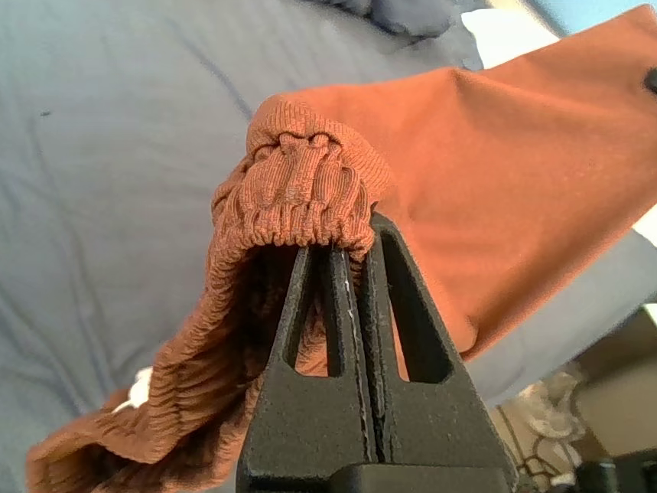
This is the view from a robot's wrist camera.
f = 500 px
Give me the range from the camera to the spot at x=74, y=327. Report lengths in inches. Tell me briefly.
Somewhere near 18.8 in.
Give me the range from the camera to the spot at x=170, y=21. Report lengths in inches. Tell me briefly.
Somewhere near 32.4 in.
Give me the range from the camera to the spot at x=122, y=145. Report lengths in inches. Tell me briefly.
Somewhere near 24.7 in.
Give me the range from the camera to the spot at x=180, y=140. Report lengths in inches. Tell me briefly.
Somewhere near 26.8 in.
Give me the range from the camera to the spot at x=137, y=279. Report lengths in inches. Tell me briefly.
Somewhere near 21.2 in.
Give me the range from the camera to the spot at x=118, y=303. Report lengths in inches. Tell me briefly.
Somewhere near 20.2 in.
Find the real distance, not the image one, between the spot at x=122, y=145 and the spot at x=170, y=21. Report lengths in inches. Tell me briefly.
About 12.5 in, straight-line.
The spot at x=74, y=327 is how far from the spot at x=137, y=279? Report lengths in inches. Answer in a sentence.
It's about 3.3 in.
